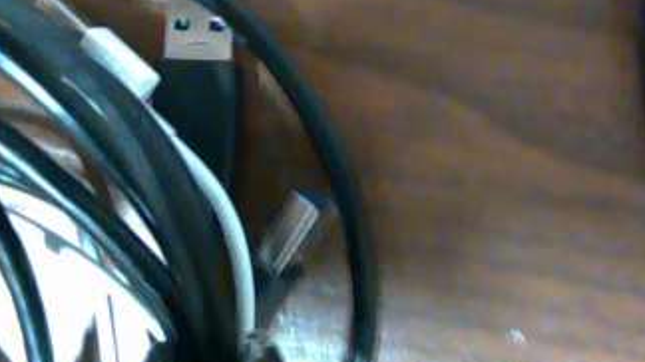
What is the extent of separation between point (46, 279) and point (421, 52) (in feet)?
0.257

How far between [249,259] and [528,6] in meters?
0.061

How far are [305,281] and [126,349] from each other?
0.036m

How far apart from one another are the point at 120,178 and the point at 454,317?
0.207 ft

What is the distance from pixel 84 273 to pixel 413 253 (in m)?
0.059

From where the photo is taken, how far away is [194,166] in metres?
0.099

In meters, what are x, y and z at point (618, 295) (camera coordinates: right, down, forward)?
(0.048, 0.019, 0.118)

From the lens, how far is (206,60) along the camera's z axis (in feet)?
0.350

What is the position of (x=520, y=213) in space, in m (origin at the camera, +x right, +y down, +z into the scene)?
(0.032, 0.005, 0.116)

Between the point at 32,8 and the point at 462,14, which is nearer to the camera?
the point at 32,8

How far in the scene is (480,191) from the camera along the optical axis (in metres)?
0.115

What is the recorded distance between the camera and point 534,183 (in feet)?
0.378

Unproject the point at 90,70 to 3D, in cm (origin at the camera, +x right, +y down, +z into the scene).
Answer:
(-3.3, -1.6, 8.8)

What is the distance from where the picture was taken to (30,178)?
8.9 centimetres

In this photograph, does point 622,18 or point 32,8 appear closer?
point 32,8

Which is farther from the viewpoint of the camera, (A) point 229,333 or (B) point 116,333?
(B) point 116,333

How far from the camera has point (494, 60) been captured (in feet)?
0.369

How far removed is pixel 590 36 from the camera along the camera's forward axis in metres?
0.112

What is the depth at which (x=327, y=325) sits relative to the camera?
4.64 inches

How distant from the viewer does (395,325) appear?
11.8cm

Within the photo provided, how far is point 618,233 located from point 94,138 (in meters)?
0.086
